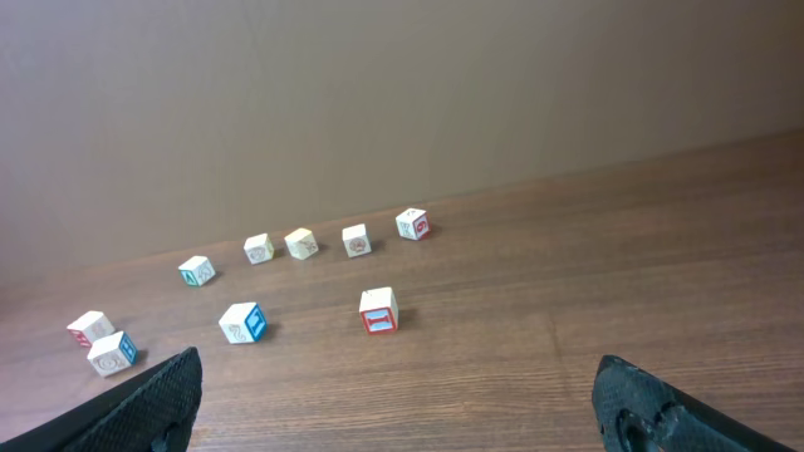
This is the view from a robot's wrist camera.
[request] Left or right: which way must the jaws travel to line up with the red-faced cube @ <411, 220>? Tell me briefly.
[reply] Right!
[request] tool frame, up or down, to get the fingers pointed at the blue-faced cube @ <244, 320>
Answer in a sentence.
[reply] Go down.
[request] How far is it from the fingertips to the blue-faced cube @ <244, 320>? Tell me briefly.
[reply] Something like 35.5 cm.
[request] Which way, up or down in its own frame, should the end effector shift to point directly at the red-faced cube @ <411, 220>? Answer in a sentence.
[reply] Move down.
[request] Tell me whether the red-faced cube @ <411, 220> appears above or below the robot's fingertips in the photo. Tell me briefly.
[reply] In the photo, the red-faced cube @ <411, 220> is above the robot's fingertips.
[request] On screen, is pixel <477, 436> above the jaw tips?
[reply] No.
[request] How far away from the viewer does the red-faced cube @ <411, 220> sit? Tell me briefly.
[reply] Estimated at 52.0 cm.
